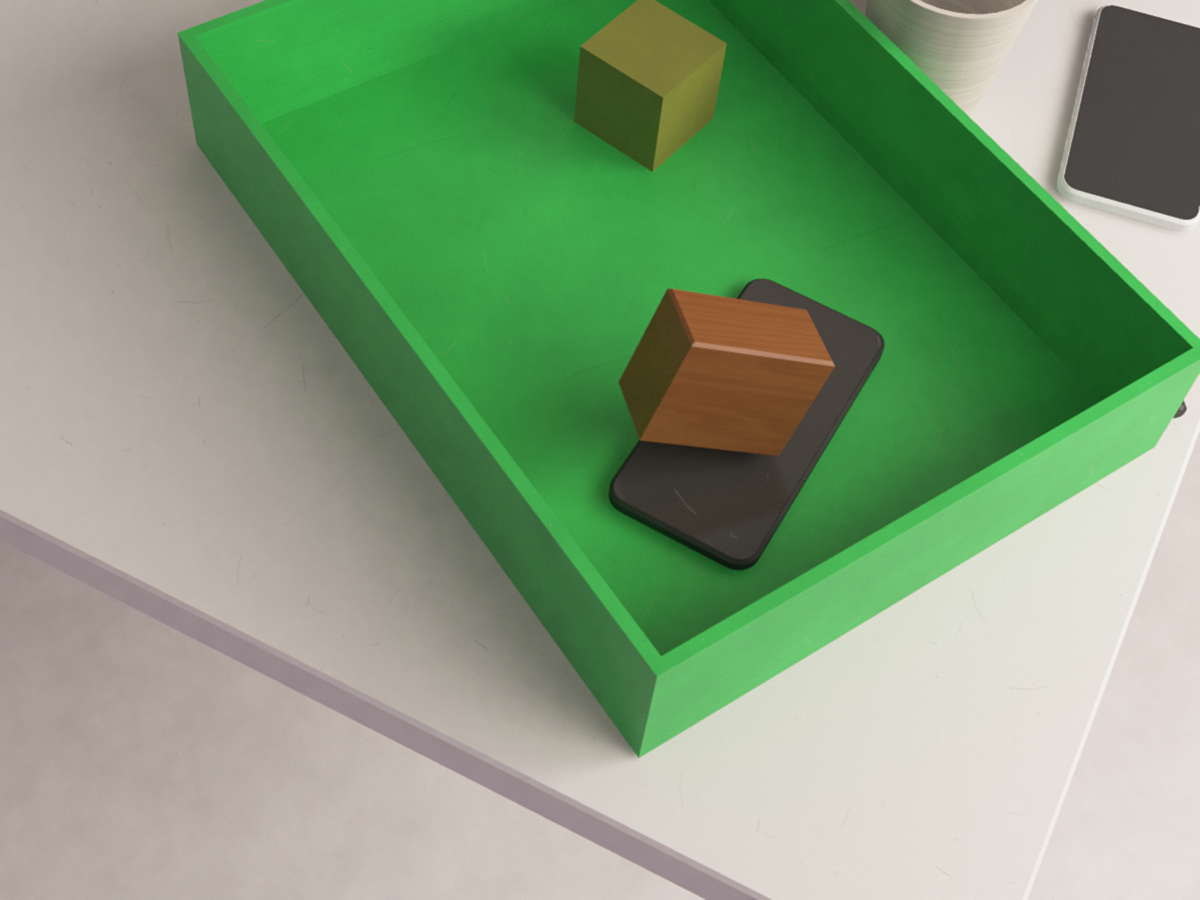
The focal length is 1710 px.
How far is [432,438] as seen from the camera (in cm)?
75.5

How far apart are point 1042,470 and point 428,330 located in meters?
0.292

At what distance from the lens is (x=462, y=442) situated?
0.721 metres

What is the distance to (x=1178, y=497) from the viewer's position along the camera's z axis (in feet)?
5.352

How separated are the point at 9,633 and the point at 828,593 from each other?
3.212ft

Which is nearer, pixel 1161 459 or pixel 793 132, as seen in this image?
pixel 1161 459

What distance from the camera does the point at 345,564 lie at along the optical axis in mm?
747

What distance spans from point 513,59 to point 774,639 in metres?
0.388

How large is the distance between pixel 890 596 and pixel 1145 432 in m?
0.150

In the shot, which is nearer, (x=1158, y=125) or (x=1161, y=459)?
(x=1161, y=459)

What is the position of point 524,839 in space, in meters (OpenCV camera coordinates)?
(-0.061, 0.317, 1.393)

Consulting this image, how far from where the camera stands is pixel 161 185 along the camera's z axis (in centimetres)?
86.1

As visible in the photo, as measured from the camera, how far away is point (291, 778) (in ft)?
4.616

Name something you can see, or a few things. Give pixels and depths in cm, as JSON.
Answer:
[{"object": "phone", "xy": [1137, 121], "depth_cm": 92.7}, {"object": "cube", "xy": [648, 82], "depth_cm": 84.9}]

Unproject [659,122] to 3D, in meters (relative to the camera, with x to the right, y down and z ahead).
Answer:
(0.030, -0.164, 0.858)

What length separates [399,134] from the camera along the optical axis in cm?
88.9

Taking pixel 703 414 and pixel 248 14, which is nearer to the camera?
pixel 703 414

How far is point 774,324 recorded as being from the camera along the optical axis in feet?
2.440
